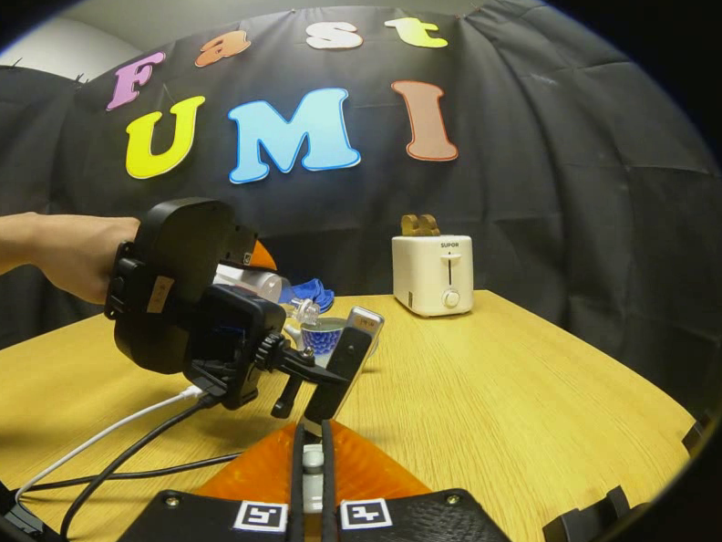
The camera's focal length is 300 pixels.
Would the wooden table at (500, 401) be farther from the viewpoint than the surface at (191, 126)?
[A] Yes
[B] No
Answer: [B]
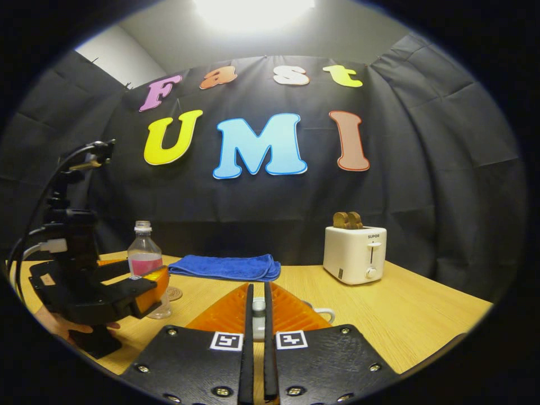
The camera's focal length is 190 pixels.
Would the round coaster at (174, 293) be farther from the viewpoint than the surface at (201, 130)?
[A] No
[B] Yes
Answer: [A]
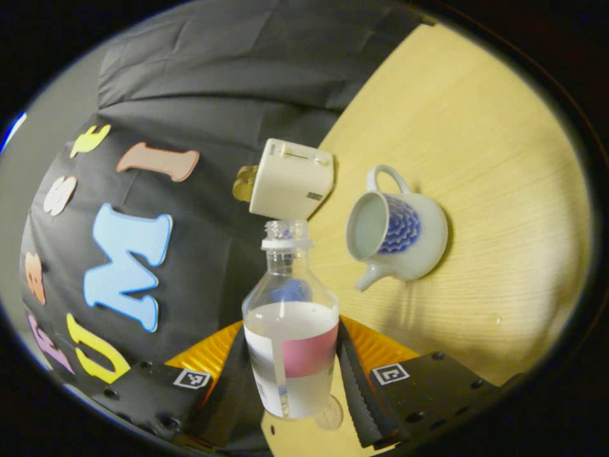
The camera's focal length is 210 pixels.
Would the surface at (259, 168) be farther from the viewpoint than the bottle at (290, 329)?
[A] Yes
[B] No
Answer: [A]
